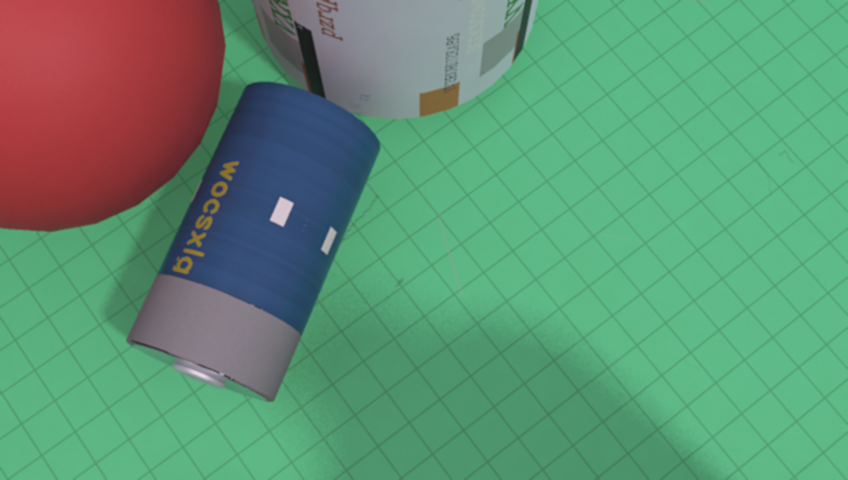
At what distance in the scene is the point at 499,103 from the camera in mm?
253

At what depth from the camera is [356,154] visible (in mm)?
223

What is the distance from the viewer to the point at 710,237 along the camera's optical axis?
0.799 ft

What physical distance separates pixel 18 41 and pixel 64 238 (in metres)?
0.071

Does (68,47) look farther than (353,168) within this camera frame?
No

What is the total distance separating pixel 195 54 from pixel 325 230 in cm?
4.4

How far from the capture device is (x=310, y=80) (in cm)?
23.9

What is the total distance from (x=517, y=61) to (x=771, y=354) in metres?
0.091

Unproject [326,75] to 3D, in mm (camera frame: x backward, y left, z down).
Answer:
(-231, 22, -36)

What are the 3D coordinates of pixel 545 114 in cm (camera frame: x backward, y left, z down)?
(-25.2, -2.9, -3.0)

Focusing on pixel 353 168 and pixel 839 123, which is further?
pixel 839 123

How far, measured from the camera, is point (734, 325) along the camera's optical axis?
238 mm

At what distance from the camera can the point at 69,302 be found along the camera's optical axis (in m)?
0.239

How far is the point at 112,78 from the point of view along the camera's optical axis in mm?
190

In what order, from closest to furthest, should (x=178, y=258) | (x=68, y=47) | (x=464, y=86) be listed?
(x=68, y=47) < (x=178, y=258) < (x=464, y=86)

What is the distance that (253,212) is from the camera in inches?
8.30

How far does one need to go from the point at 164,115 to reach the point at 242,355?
4.9cm

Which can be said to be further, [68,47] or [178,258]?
[178,258]

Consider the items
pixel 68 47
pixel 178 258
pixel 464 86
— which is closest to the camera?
pixel 68 47

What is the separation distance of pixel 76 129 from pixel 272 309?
5.1 cm

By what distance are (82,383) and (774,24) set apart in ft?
0.610

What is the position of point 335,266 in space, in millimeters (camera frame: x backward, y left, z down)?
(-242, 20, 6)

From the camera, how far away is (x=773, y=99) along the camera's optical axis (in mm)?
254
